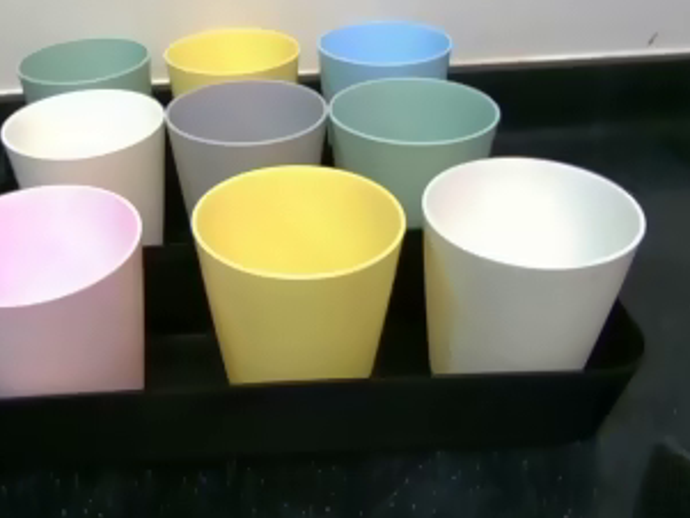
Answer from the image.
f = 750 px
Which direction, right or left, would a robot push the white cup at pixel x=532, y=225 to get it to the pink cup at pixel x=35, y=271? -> left
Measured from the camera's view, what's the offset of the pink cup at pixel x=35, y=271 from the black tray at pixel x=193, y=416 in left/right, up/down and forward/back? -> left 6.5 cm, up 5.1 cm and forward 2.9 cm
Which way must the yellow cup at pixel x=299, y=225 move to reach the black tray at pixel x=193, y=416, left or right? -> left
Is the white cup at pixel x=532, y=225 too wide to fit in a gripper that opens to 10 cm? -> no
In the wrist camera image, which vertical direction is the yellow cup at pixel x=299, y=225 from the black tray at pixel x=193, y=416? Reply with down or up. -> up
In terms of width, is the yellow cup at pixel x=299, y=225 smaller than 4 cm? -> no
